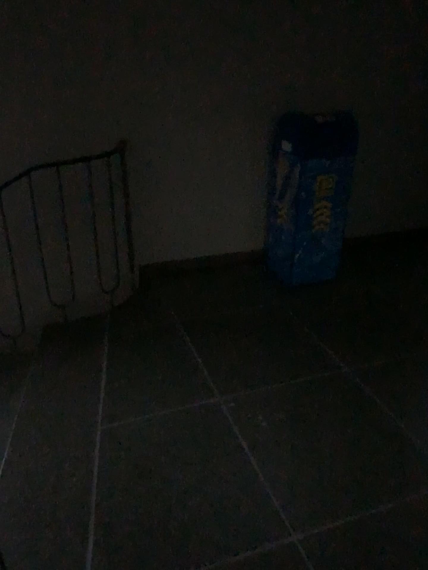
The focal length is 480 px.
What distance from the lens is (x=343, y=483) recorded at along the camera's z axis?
1.75 meters

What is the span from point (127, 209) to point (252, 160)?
3.08 ft

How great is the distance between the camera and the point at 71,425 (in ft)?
6.66

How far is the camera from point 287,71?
3.13 metres

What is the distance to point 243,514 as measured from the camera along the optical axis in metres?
1.64

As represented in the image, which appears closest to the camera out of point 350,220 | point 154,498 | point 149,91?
point 154,498

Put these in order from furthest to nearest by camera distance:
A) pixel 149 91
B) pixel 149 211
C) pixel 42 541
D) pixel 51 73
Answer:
1. pixel 149 211
2. pixel 149 91
3. pixel 51 73
4. pixel 42 541

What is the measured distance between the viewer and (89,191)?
2.71 m

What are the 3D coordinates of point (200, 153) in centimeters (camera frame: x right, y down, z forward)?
(-8, -83, 318)

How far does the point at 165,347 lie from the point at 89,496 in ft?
3.15

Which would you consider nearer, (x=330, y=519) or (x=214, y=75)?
(x=330, y=519)

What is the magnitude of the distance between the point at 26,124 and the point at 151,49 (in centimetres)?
85

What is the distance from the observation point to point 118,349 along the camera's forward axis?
2541 millimetres

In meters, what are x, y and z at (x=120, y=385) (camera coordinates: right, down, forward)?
(-0.44, 0.51, 2.27)

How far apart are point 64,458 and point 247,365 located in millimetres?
971

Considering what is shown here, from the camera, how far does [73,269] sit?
313cm

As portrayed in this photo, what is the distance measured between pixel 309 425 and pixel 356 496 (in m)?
0.37

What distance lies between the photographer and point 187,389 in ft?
7.37

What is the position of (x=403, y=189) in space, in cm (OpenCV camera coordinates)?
(154, -73, 387)

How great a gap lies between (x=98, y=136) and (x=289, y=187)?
1207mm

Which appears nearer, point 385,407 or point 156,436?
point 156,436

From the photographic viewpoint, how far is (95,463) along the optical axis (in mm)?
1843

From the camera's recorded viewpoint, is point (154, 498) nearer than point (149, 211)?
Yes
